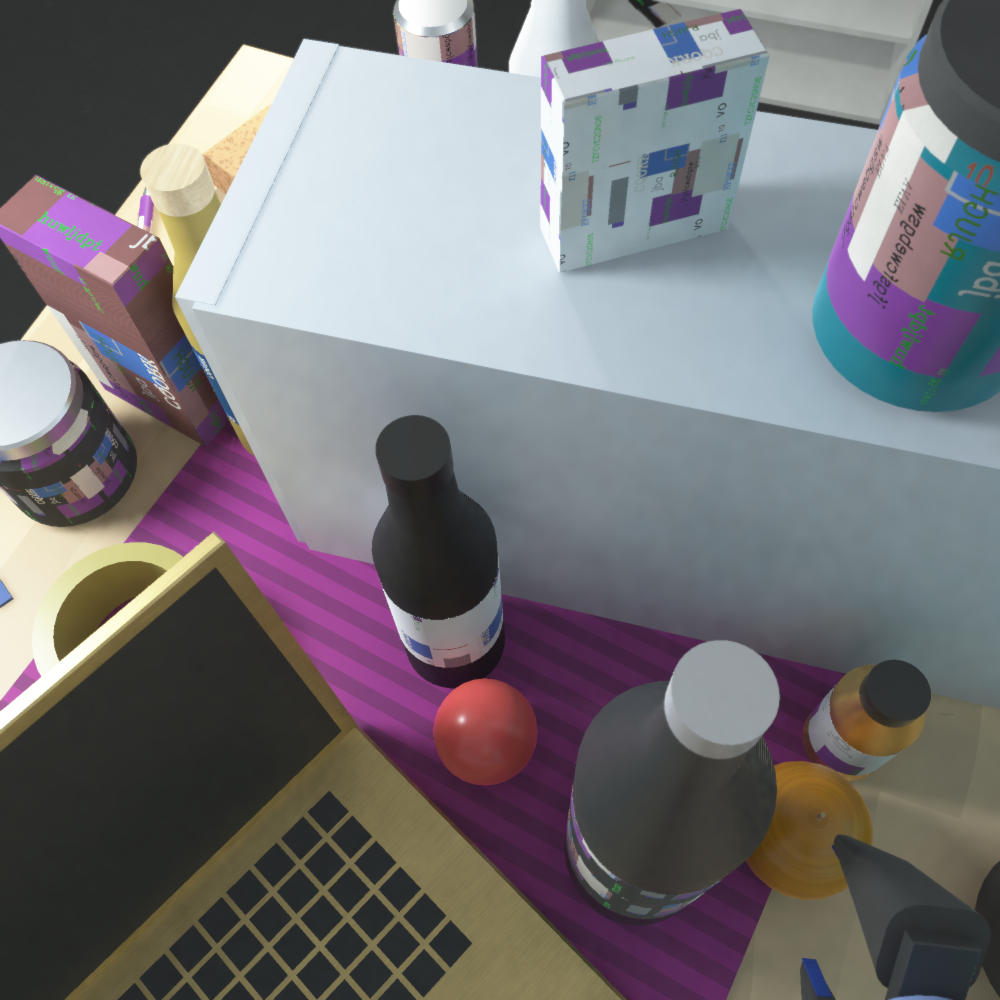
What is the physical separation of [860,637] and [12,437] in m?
0.478

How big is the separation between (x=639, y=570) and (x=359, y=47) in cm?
150.8

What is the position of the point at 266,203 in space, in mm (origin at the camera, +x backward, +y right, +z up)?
(-449, -103, 130)

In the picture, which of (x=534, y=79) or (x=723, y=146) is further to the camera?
(x=534, y=79)

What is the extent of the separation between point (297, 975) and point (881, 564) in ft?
1.159

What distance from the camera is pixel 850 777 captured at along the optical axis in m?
0.558

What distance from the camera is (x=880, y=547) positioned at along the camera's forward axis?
0.453m

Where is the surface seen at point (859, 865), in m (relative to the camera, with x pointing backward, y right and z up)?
(-0.337, 0.119, -0.121)

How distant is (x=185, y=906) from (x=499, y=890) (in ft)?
0.543

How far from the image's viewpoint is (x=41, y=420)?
0.576 meters

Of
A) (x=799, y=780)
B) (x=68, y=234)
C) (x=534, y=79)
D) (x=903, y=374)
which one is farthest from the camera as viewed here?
(x=68, y=234)

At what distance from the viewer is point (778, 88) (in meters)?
1.674

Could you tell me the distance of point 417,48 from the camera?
672 mm

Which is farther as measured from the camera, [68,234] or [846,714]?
[68,234]

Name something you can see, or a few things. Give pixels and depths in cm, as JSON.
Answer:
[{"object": "ball", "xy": [485, 732], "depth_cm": 52.9}]

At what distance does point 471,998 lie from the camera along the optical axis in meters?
0.513

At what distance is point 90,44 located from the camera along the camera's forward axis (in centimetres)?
179.2

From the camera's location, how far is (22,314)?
60.10 inches
